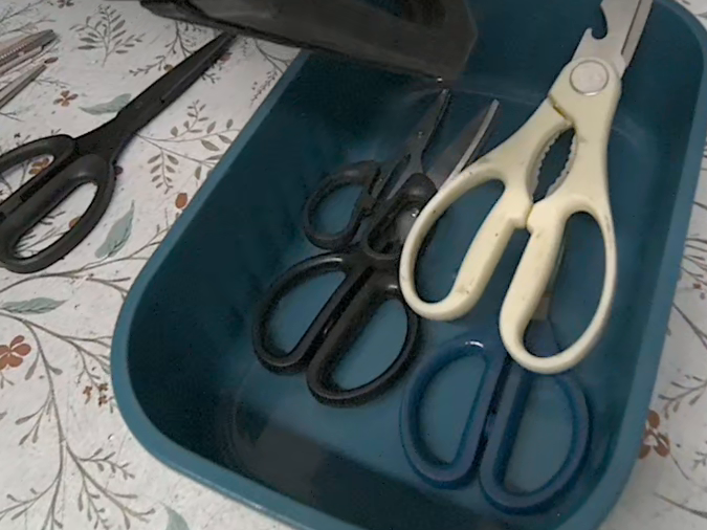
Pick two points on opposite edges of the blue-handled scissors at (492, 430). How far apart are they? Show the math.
Actual span ≈ 4.9 cm
Edges: (454, 487), (531, 373)
Span in the image = √((531 - 454)² + (487 - 373)²) = 138 px
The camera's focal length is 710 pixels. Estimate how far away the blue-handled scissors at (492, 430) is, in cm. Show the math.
Depth = focal length × actual span / span in the image = 710 × 4.9 / 138 = 25.2 cm
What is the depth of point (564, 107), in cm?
27.5
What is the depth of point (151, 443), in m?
0.199
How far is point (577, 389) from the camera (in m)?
0.262
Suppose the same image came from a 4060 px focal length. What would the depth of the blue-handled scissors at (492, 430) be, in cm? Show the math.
Depth = focal length × actual span / span in the image = 4060 × 4.9 / 138 = 144.2 cm
